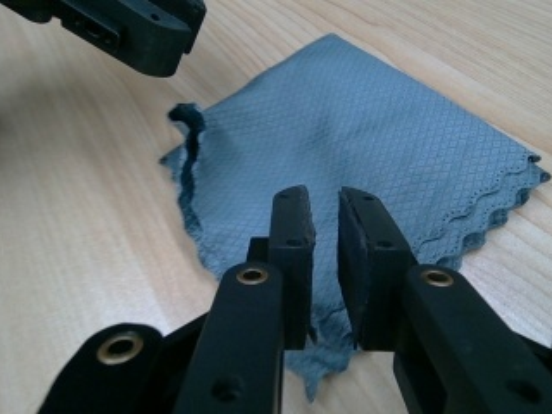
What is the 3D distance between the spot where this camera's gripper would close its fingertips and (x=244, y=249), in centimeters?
4.1

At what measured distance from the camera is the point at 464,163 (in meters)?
0.150

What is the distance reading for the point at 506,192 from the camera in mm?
140

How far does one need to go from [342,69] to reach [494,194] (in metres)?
0.092

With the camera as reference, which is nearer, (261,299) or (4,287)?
(261,299)

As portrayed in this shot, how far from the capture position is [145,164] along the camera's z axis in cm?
18.5

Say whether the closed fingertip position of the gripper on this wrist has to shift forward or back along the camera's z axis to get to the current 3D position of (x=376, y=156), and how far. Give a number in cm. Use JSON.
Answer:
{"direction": "forward", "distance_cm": 4.7}

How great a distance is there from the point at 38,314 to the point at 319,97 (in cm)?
15.0

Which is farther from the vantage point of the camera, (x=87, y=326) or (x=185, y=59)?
(x=185, y=59)

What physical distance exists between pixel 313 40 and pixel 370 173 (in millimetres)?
106

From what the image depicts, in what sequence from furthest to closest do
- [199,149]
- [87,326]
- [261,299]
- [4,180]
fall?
[4,180] → [199,149] → [87,326] → [261,299]

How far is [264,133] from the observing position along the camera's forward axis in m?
0.177

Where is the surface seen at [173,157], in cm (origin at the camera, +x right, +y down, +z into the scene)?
(-4.8, -2.3, 17.8)

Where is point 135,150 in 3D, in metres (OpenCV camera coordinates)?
(-0.070, -0.028, 0.192)

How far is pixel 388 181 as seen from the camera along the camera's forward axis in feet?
0.491

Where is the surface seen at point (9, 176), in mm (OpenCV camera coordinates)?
(-136, -15, 196)

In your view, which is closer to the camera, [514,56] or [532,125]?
[532,125]

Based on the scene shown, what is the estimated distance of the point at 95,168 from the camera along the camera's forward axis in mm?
190

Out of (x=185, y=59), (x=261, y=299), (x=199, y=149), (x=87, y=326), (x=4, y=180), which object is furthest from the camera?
(x=185, y=59)

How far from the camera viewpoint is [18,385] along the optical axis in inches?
5.34

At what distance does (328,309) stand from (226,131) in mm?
101

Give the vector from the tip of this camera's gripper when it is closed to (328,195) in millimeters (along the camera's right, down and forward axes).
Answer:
(8, -11, 41)

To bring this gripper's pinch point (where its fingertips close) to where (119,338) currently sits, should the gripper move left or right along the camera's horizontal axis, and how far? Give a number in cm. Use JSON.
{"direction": "left", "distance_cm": 3.9}

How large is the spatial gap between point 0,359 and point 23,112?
0.147 m

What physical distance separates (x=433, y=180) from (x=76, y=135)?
18.2 cm

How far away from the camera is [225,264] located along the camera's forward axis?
0.141 meters

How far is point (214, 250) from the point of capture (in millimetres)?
145
